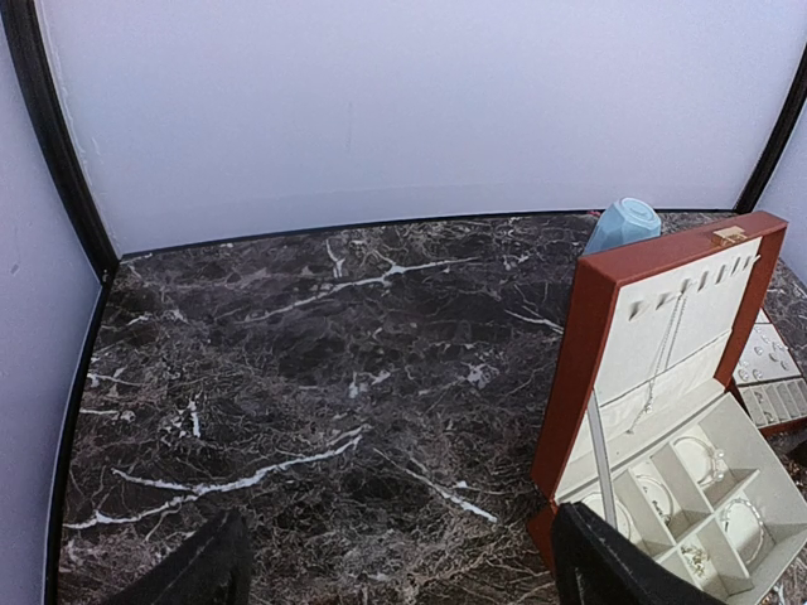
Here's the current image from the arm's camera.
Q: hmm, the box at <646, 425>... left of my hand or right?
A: right
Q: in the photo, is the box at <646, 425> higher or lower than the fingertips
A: higher
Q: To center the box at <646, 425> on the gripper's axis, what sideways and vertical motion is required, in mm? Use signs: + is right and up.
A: 201, -124
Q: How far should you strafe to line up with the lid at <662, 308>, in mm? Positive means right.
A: 163
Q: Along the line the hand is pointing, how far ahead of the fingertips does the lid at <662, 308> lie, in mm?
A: 149
